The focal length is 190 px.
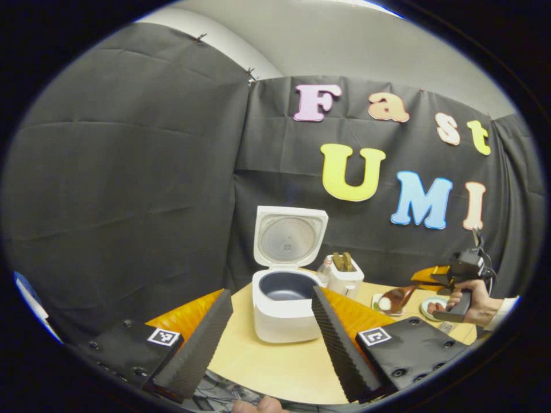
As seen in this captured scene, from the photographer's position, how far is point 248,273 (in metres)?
1.24

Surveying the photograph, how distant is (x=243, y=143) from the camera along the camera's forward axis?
1225 millimetres

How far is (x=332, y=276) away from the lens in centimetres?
70.1

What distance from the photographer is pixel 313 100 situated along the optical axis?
103.8 centimetres

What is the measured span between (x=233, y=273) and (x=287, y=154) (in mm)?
1038

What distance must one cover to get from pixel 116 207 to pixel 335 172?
1.11 m

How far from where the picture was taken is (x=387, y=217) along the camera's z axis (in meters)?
0.90

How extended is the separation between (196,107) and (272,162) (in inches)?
24.50

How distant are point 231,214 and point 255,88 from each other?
1.18 metres

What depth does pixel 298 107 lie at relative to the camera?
108.3 centimetres

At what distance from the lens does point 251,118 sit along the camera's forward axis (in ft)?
3.96

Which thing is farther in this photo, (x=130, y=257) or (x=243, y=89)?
(x=243, y=89)

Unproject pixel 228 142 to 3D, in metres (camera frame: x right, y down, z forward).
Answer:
(-0.306, -0.475, 1.102)

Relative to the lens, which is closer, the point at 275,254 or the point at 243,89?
the point at 275,254

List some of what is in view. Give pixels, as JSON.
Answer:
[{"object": "white rice cooker", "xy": [283, 300]}, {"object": "spoon", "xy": [399, 297]}]

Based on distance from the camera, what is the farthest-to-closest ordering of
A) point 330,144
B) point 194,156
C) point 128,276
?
point 330,144 > point 194,156 > point 128,276

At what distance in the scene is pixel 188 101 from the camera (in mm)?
748

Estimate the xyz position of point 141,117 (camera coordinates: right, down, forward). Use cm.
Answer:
(-57.0, -44.1, 53.8)
